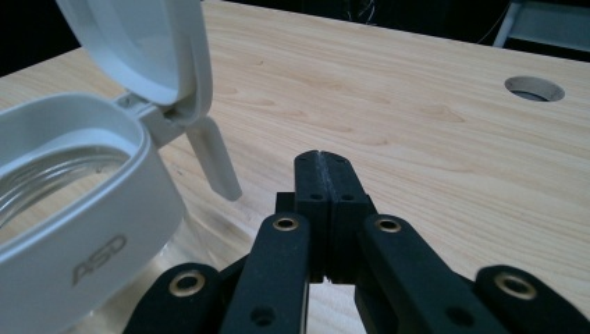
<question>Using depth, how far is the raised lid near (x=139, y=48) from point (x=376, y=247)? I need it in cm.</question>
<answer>12 centimetres</answer>
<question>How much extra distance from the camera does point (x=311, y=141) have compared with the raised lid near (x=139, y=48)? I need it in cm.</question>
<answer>14 centimetres</answer>
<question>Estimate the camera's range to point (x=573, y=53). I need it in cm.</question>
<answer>124 centimetres</answer>
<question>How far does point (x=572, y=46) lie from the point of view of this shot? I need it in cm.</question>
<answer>122 centimetres</answer>
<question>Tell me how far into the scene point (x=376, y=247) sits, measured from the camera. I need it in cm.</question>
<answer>7 centimetres</answer>
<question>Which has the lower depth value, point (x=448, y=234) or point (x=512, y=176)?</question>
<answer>point (x=448, y=234)</answer>
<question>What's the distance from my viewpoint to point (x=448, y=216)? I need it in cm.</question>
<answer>20 centimetres</answer>
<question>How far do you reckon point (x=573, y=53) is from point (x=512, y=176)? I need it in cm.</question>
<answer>150 centimetres</answer>
